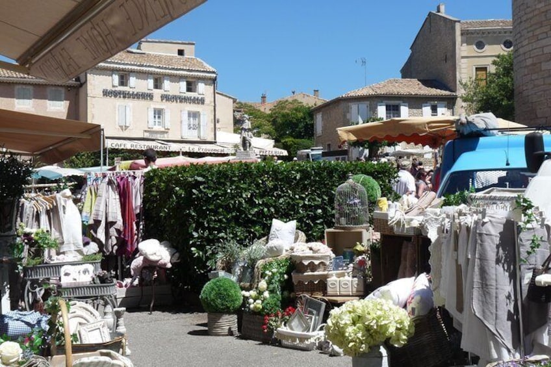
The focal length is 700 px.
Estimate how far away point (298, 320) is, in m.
8.12
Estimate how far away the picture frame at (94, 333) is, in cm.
595.3
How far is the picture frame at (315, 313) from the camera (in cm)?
812.5
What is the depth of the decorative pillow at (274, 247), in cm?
939.1
